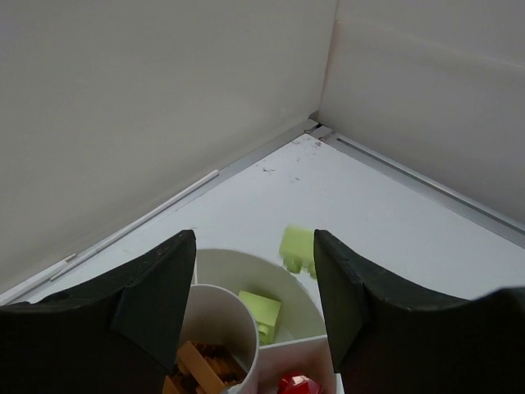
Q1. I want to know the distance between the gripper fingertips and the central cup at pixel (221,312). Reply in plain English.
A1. 6.1 cm from the fingertips.

